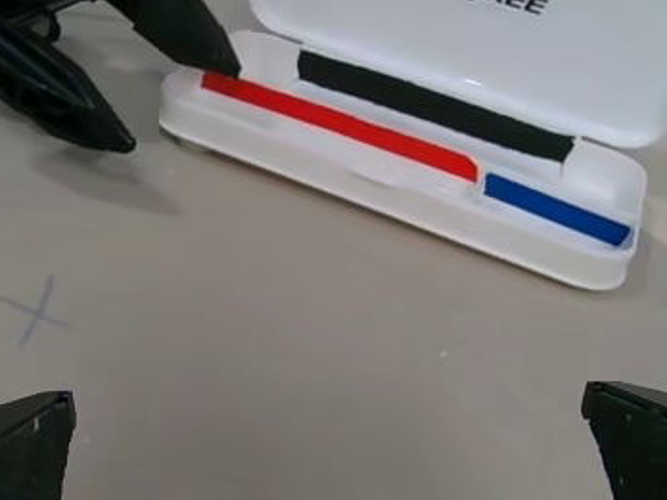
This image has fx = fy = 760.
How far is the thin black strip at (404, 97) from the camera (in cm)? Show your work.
Actual size ≈ 13.3 cm
Endpoints: (299, 63), (571, 152)
Size in pixels = √((571 − 299)² + (152 − 63)²) = 286 px
Distance from the camera = focal length × actual size ÷ size in pixels = 760 × 13.3 ÷ 286 = 35.3 cm
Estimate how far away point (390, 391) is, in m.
0.23
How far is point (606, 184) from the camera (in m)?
0.34
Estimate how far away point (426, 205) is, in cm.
29.8
